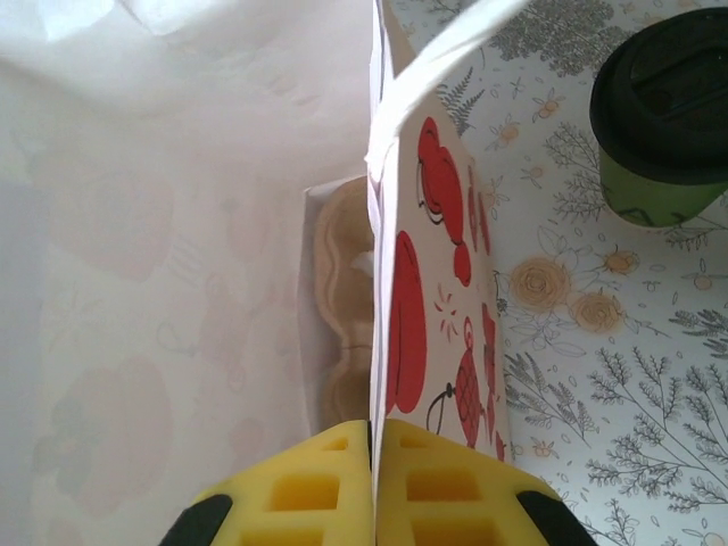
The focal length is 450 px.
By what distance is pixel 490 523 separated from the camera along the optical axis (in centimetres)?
5.8

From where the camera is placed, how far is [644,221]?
277mm

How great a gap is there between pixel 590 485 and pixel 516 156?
23.7 centimetres

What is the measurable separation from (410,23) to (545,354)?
33.5cm

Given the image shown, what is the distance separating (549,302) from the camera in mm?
311

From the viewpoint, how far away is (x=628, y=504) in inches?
10.32

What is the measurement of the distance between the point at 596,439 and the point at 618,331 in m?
0.071

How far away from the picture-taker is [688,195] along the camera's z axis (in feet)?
0.731

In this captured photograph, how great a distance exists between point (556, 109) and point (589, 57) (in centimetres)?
5.1

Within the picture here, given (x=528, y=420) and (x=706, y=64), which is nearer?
(x=706, y=64)

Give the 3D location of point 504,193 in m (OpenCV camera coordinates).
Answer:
(0.107, -0.061, 0.346)

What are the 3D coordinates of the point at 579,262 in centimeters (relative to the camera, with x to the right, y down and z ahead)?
(14.9, -0.7, 31.1)

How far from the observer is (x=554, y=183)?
33.3 centimetres

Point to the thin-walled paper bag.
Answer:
(438, 286)

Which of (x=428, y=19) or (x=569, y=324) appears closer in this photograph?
(x=569, y=324)

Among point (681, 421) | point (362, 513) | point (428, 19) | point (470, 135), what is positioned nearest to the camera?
point (362, 513)

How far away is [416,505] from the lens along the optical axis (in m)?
0.060

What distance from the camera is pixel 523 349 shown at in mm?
309
